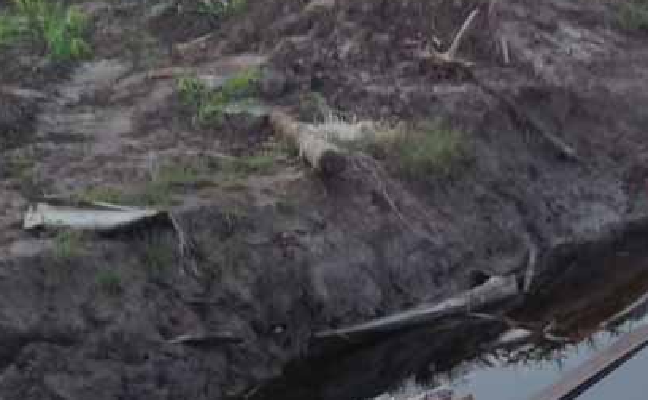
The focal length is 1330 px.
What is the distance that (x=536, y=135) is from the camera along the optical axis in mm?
12471

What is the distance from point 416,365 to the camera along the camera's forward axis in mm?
9571

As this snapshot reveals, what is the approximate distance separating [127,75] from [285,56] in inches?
66.2

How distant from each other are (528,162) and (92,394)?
5165 millimetres

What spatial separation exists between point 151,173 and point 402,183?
2057 mm

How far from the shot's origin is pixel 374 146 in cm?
1132

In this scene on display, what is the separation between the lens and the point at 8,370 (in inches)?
326

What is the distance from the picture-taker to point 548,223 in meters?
11.6

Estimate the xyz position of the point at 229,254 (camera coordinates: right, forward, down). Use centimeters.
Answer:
(-67, 960, 39)

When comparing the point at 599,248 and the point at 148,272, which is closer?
the point at 148,272

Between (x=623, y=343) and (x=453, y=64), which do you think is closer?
(x=623, y=343)

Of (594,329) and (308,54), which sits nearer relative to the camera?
(594,329)

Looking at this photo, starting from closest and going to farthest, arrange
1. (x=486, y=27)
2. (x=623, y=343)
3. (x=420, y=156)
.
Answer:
(x=623, y=343), (x=420, y=156), (x=486, y=27)

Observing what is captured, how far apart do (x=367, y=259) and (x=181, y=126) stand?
261 cm

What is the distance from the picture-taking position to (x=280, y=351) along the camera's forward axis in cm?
942

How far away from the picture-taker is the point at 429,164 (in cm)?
1129

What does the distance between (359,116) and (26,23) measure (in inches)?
207

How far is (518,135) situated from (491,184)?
37.0 inches

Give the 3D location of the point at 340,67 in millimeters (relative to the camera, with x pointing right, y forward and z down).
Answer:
(162, 12920, -1282)

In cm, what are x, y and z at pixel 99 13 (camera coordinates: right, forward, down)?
(-271, 1636, -225)

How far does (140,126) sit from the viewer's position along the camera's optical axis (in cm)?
1196

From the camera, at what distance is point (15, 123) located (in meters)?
11.9

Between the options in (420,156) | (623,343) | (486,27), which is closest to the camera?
(623,343)
